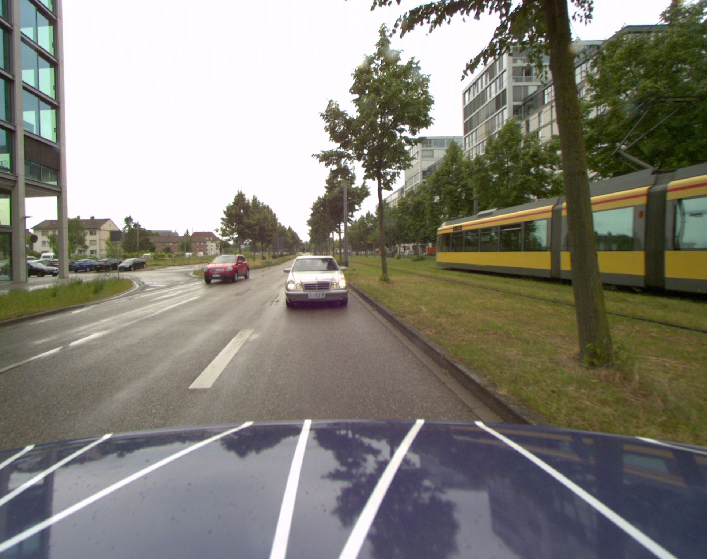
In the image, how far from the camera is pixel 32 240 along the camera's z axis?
20223 millimetres

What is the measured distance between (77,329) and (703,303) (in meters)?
15.0

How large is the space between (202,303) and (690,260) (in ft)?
43.9

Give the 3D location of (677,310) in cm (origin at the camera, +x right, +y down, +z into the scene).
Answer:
(719, 63, 868)

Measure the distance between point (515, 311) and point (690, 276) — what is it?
4020 millimetres

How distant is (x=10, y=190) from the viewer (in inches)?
802

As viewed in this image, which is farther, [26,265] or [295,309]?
[26,265]

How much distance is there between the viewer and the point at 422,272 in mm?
21713

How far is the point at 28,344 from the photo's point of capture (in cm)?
598

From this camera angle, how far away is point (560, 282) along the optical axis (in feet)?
49.1

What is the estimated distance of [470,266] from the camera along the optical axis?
19.6 m

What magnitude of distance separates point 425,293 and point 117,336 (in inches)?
354

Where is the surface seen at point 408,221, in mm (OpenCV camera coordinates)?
(7287, -8101, 47420)

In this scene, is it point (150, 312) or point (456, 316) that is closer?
point (456, 316)

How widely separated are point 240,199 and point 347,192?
58.7ft

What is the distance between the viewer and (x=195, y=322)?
26.0 ft

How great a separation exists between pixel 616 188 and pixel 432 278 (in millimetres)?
8711

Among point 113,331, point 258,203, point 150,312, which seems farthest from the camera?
point 258,203

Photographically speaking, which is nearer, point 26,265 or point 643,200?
point 643,200

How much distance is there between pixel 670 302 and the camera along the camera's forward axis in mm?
9840

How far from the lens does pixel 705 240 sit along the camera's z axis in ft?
28.3

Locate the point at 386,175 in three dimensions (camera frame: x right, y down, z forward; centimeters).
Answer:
(130, -440, 1398)

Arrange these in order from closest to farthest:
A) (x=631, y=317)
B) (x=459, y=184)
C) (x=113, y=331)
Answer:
(x=113, y=331)
(x=631, y=317)
(x=459, y=184)
